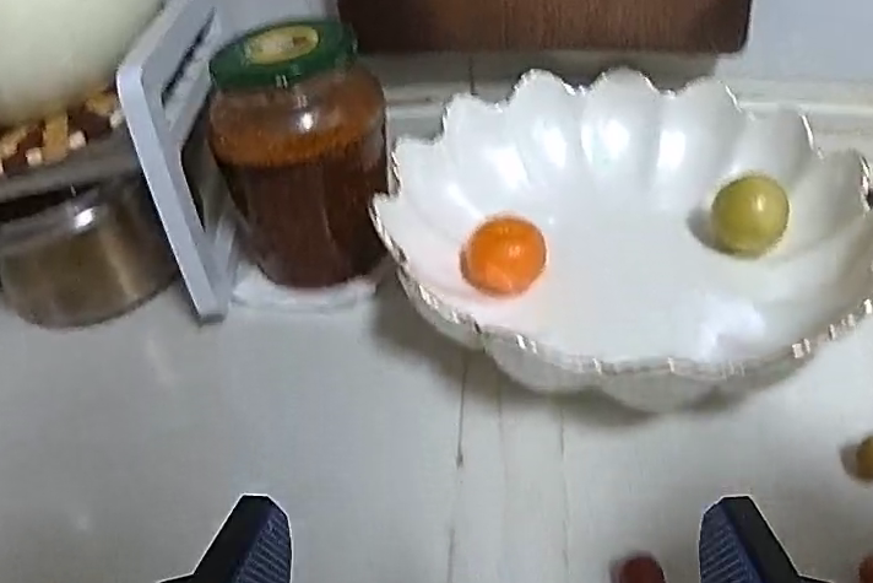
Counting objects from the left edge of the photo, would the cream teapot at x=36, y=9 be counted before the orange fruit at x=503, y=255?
yes

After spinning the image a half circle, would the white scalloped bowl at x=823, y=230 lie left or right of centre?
left

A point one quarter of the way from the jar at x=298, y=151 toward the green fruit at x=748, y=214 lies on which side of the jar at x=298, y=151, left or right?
right

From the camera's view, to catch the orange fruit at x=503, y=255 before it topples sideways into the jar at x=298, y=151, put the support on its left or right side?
left

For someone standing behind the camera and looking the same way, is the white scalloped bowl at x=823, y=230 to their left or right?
right

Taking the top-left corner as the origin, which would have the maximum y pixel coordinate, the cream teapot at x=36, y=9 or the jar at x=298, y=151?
the jar

